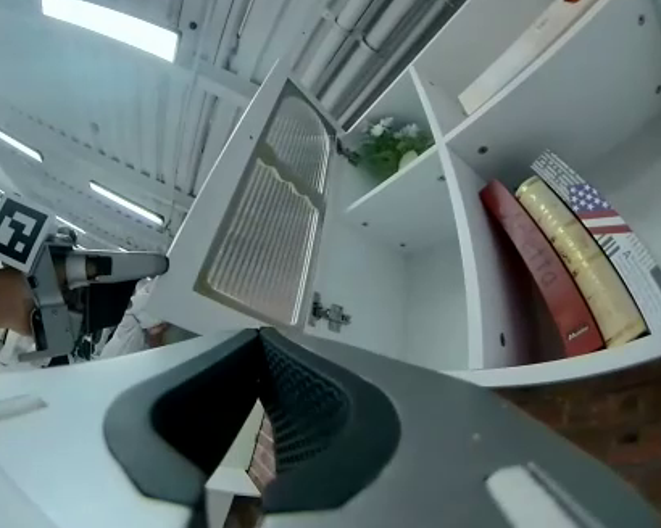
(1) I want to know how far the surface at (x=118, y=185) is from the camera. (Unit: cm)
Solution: 239.0
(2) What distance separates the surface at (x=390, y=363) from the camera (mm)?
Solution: 89
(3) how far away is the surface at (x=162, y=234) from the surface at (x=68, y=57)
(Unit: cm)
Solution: 304.9
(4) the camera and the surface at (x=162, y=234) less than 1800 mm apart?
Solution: No
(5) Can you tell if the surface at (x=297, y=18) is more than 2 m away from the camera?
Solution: No
